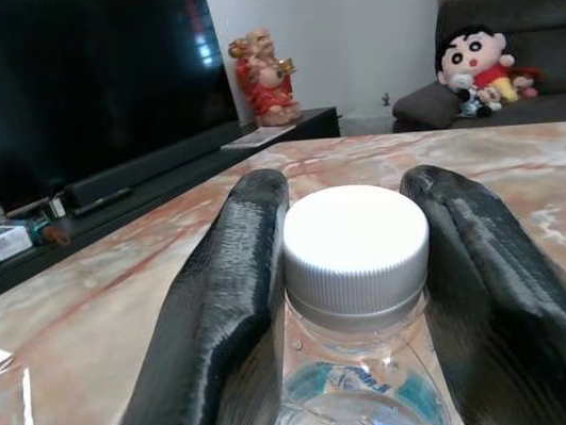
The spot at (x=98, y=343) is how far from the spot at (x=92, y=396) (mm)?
About 68 mm.
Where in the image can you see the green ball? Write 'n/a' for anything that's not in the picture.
n/a
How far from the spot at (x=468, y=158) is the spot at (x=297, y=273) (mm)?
About 552 mm.
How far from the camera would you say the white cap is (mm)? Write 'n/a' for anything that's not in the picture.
About 74 mm.
